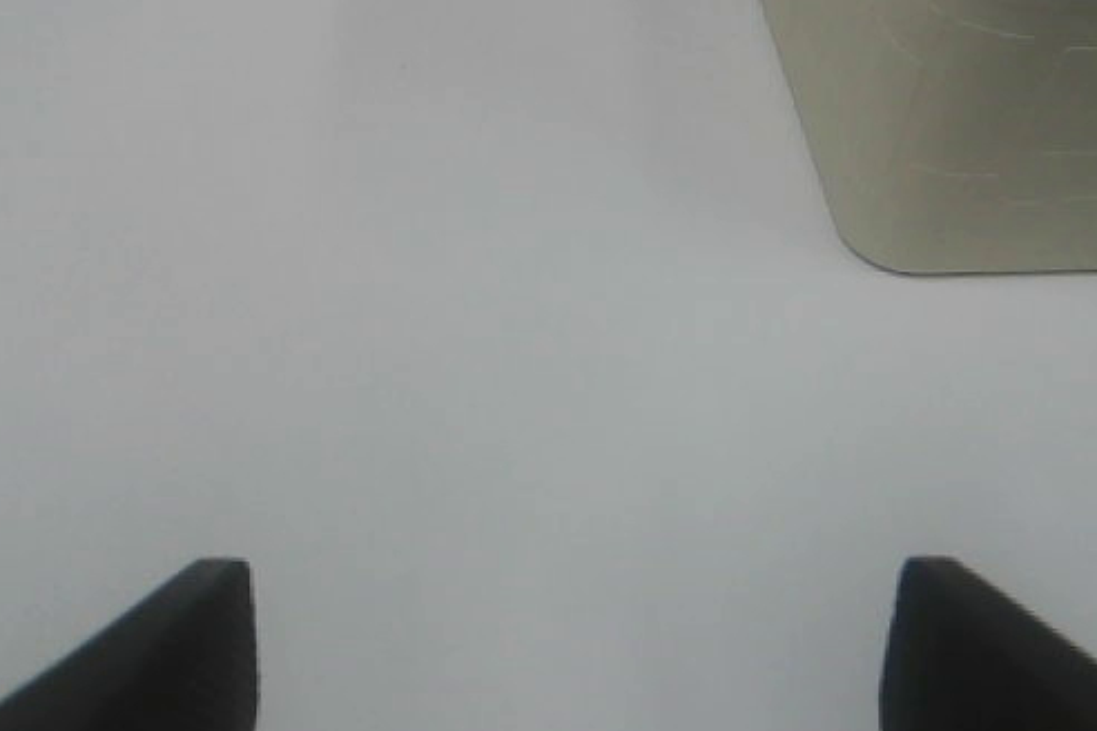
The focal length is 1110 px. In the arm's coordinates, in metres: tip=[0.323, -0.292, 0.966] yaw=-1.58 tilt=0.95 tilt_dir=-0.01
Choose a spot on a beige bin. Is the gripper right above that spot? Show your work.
Beige bin: pixel (1015, 79)
Going straight down, the gripper lands: below the picture
Gap right in the picture ≈ 0.161 m
Gap up in the picture ≈ 0.254 m
Picture right, in the arm's axes = (cos(yaw), sin(yaw)) = (cos(-1.58), sin(-1.58)) = (-0.009, -1.000)
Picture up, in the arm's axes = (-sin(yaw), cos(yaw)) = (1.000, -0.009)
Move = gap right × picture right + gap up × picture up = 0.161 × (-0.009, -1.000) + 0.254 × (1.000, -0.009) = (0.253, -0.163) m
Target = tip + move = (0.323, -0.292) + (0.253, -0.163) = (0.576, -0.455) m
Length of the move = √(0.253² + (-0.163)²) = 0.301 m
Lined up (within 0.02 m)? 0.301 ≥ 0.02, so no
